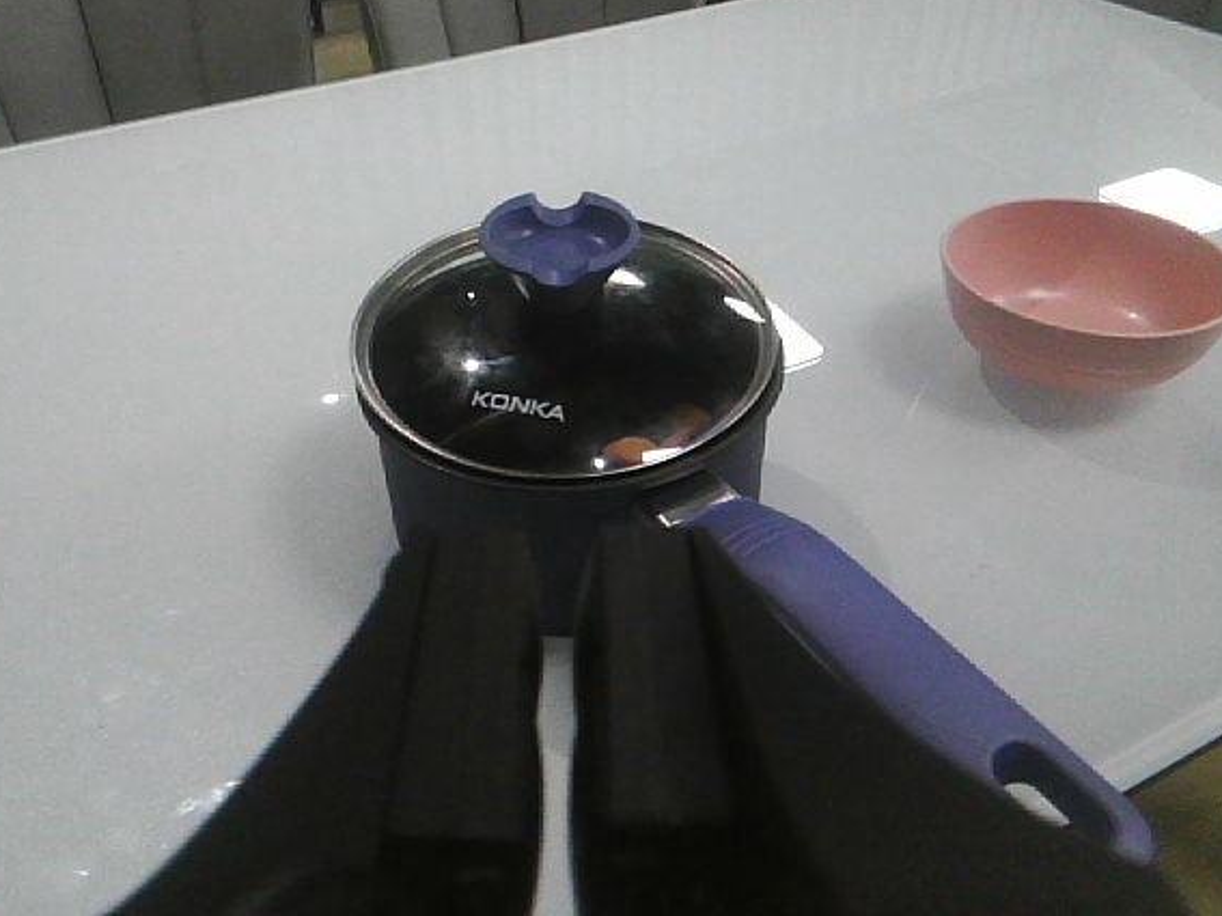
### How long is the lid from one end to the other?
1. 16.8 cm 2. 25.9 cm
1

